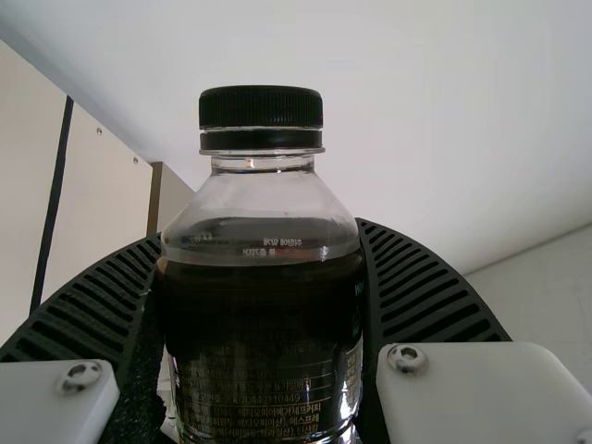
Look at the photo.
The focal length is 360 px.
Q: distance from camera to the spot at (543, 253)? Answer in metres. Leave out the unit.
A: 1.359
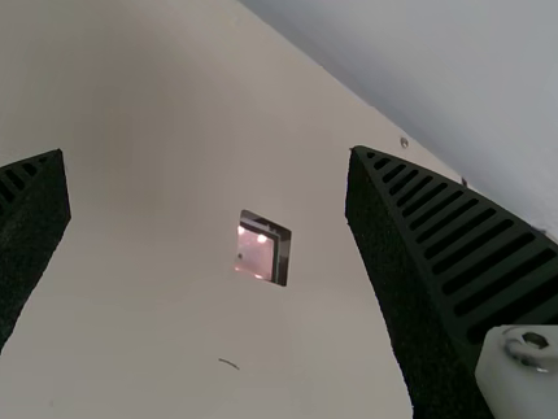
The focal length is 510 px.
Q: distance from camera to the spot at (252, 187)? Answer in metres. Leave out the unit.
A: 0.444
